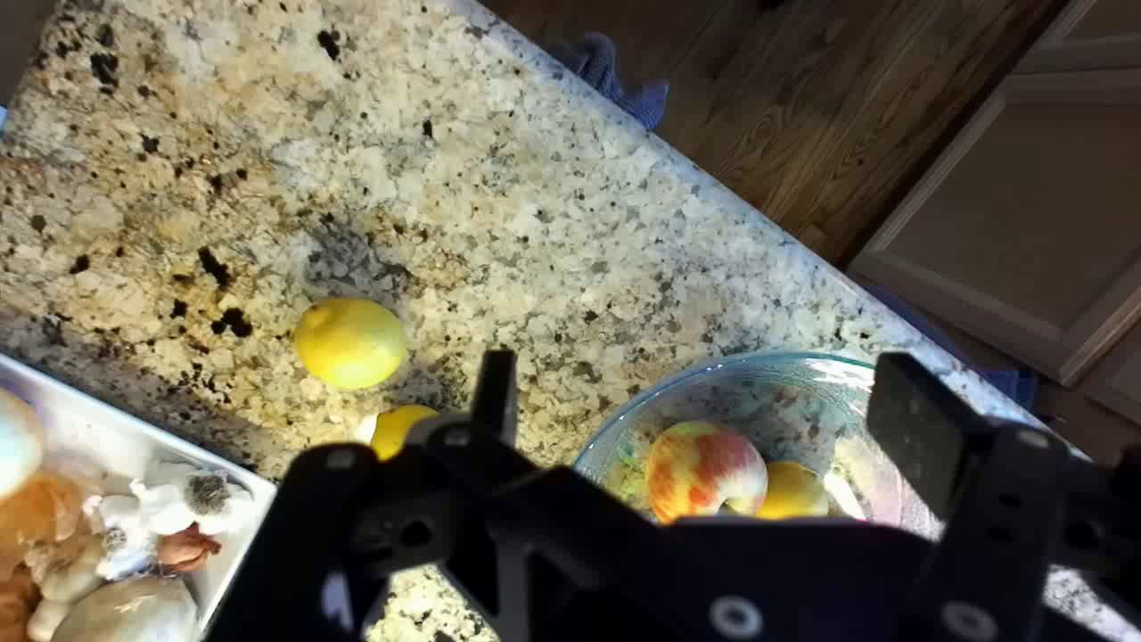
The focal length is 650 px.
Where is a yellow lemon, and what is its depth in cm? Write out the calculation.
Pixel: (350, 333)
Edge pixels: (295, 343), (405, 343)
Size in the image = 405 - 295 = 110 px
Actual size ≈ 6.7 cm
Depth = focal length × actual size / size in the image = 650 × 6.7 / 110 = 39.6 cm
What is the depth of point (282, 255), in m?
0.45
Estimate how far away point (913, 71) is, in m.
1.49
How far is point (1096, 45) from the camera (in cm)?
126.3
